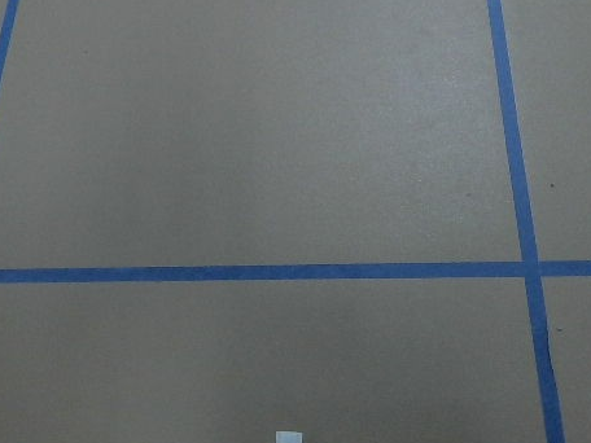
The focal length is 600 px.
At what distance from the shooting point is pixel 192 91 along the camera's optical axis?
45.8 centimetres

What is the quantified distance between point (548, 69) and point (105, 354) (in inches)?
14.59

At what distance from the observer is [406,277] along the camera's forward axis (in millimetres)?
396

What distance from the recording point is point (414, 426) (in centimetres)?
36.6

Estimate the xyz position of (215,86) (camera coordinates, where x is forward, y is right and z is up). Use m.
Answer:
(0.458, -0.062, 0.105)

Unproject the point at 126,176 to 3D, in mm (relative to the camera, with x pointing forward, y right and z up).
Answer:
(438, -125, 33)

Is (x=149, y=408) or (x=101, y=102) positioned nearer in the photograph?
(x=149, y=408)

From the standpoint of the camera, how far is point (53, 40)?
19.18 inches

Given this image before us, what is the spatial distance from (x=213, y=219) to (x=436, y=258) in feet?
0.506

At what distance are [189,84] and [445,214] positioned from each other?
0.710 feet

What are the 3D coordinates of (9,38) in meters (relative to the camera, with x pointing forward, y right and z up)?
(0.492, -0.242, 0.155)

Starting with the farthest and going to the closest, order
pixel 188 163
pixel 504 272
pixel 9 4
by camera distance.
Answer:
pixel 9 4 > pixel 188 163 > pixel 504 272

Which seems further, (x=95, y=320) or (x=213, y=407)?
(x=95, y=320)

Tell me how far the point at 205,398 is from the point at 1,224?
0.200 m

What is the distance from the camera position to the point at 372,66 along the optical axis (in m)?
0.451

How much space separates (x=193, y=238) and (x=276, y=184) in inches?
2.76

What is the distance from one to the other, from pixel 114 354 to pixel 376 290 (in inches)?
6.97

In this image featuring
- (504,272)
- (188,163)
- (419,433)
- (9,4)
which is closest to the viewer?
(419,433)

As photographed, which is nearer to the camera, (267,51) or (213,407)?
(213,407)

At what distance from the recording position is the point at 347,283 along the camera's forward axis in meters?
0.398

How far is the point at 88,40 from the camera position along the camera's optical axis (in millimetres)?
484

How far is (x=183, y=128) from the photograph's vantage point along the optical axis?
448 mm

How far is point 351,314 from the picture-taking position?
39.1cm
